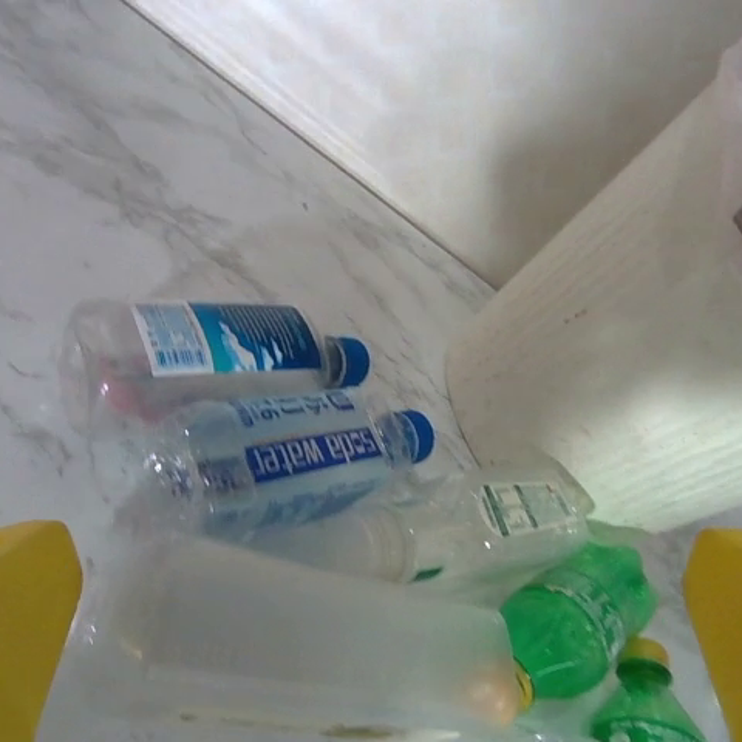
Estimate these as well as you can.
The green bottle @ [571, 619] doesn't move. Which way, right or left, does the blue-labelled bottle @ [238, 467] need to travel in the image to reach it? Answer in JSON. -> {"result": "right"}
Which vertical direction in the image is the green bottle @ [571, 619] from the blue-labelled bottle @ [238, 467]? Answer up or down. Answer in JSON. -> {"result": "down"}
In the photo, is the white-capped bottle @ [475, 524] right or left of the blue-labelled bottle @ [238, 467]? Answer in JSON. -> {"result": "right"}
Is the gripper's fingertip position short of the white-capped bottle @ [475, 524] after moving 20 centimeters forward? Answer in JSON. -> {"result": false}
